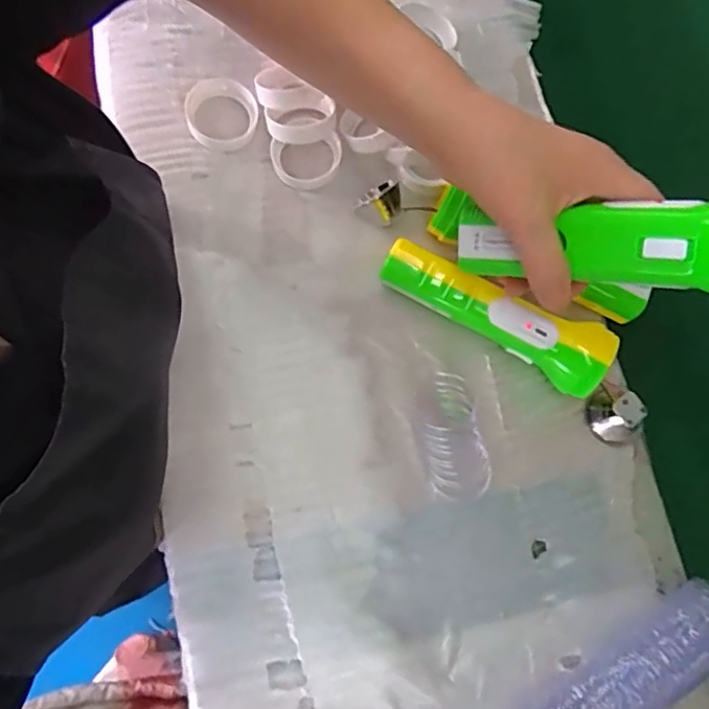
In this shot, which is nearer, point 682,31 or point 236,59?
point 236,59

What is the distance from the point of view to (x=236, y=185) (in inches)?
17.18

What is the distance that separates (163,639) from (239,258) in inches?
33.31

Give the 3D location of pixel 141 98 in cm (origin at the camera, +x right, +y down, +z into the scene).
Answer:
(-15.6, -18.7, 43.8)

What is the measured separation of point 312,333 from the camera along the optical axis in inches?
16.85

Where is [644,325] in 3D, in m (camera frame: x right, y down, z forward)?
(0.252, -0.025, 0.521)

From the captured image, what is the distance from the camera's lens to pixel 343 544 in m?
0.40

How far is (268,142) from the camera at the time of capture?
44.1 centimetres

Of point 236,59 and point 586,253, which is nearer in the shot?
point 586,253

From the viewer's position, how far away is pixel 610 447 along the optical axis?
0.42 m

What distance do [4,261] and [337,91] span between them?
209 millimetres

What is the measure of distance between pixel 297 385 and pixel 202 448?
0.250ft

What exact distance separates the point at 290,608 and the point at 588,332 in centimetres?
26.5

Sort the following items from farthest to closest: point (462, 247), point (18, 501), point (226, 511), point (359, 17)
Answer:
point (226, 511)
point (462, 247)
point (359, 17)
point (18, 501)

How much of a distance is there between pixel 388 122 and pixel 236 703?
14.27 inches

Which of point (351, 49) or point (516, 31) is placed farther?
point (516, 31)

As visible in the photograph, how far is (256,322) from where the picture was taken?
0.42 metres

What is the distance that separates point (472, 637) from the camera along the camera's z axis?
1.291 feet

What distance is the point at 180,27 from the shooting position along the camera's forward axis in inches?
17.54

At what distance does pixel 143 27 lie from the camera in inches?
17.42

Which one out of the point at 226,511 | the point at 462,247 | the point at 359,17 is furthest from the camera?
the point at 226,511

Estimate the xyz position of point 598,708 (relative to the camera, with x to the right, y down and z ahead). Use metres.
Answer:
(0.141, 0.205, 0.347)

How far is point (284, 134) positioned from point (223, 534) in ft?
0.92
